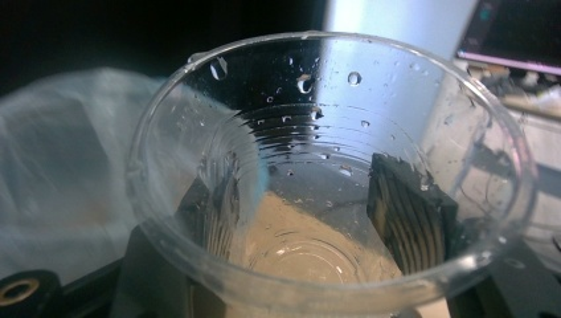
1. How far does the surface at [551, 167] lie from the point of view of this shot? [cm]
137.5 cm
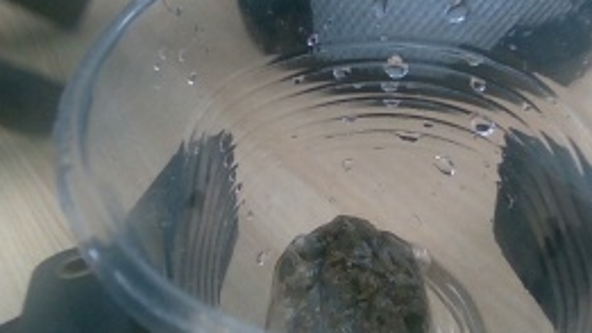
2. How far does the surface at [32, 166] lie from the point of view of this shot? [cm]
19.9 cm
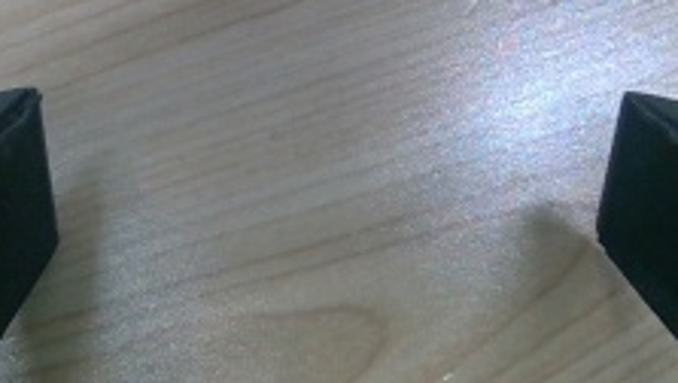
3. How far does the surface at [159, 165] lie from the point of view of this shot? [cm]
10.7 cm
